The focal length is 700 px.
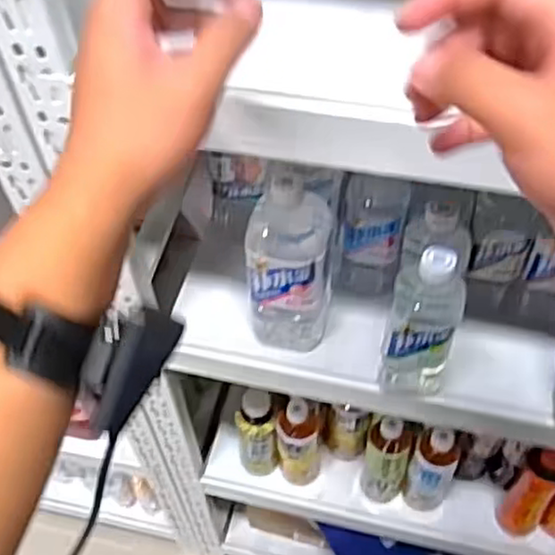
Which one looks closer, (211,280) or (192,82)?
(192,82)

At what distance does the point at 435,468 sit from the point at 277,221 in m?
0.49

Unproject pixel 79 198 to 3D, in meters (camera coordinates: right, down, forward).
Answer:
(-0.094, -0.037, 0.331)

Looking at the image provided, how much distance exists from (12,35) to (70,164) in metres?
0.22

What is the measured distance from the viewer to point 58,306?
0.33 meters

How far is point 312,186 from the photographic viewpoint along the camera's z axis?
2.356 ft

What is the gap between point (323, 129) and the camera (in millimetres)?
487

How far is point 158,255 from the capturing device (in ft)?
2.61

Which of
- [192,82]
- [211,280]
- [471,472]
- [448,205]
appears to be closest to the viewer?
[192,82]

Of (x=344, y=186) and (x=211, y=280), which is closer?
(x=344, y=186)

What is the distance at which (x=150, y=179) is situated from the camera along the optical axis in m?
0.34

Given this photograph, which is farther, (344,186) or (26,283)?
(344,186)

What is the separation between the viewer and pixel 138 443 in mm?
1074

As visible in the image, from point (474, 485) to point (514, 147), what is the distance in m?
0.93

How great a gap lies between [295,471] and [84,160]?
85.6 cm

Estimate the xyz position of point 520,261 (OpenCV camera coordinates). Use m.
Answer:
(0.253, -0.015, 0.732)

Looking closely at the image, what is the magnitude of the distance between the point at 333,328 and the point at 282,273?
150mm

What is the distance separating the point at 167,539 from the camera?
1.54 meters

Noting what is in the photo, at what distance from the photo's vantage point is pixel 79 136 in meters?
0.34

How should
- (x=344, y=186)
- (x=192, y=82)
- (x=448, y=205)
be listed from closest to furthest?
1. (x=192, y=82)
2. (x=448, y=205)
3. (x=344, y=186)

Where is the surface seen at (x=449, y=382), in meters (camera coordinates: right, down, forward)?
(0.183, 0.114, 0.743)

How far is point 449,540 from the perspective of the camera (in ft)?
3.63

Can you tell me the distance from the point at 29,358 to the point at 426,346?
0.42m
